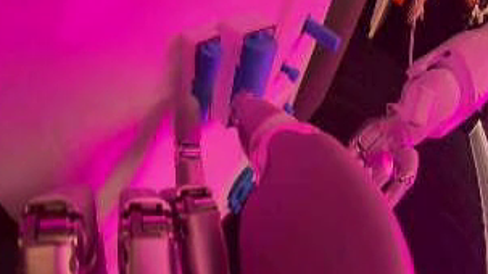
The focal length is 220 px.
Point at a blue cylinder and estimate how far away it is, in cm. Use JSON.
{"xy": [258, 50], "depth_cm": 13.0}
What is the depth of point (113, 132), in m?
0.109
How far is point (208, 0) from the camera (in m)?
0.112
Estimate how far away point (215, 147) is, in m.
0.218
